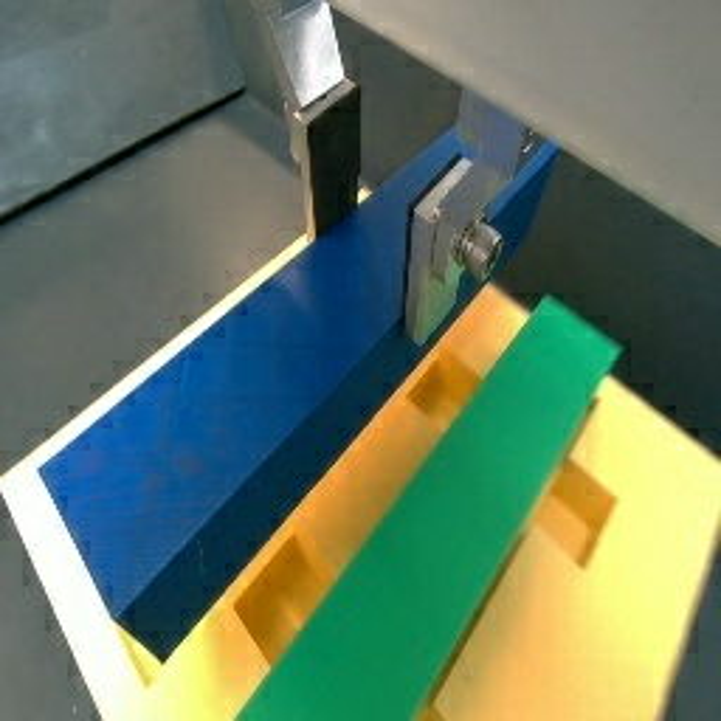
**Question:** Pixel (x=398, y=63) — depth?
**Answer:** Approximately 12.8 in

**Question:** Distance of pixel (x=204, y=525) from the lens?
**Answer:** Approximately 3.9 in

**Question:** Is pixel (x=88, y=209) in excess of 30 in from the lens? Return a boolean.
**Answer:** False

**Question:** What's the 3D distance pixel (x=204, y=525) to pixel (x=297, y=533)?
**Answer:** Approximately 3.5 in

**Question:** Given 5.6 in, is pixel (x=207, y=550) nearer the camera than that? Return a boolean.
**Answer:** True

